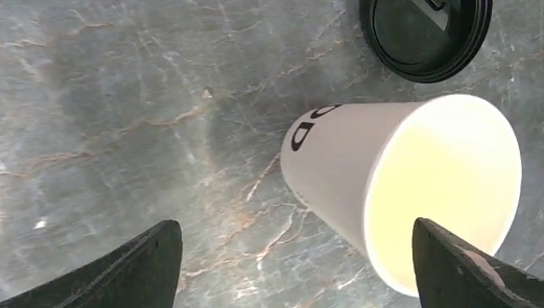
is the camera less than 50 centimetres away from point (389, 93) Yes
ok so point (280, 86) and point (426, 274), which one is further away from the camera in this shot point (280, 86)
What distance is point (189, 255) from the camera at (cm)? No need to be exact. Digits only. 26
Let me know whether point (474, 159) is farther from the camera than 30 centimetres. No
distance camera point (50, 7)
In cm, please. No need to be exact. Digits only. 22
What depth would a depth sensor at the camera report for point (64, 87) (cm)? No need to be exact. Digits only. 22
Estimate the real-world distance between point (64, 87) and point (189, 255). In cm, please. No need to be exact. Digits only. 11
